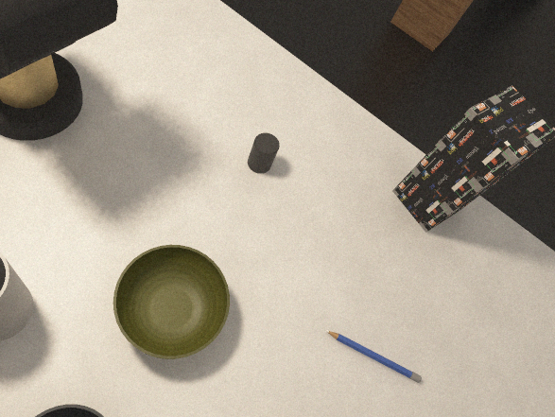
The vector from the bowl @ (171,302) to the pencil @ (375,356) has a length of 24.5 cm.
The vector from the surface at (503,250) to the box @ (474,156) has a length of 20.5 cm.
The vector from the surface at (33,342) to the surface at (320,333) has a length of 31.9 cm.
The vector from the surface at (21,283) to the surface at (188,269) has a length of 17.8 cm.
The vector from the surface at (542,362) to the surface at (480,185) has a length of 24.7 cm.
Looking through the camera, the surface at (320,333) is about 58.7 cm away.
The depth of the surface at (188,269) is 56.7 cm.
Measured from the camera, the bowl @ (171,302) is 55.7 cm away.
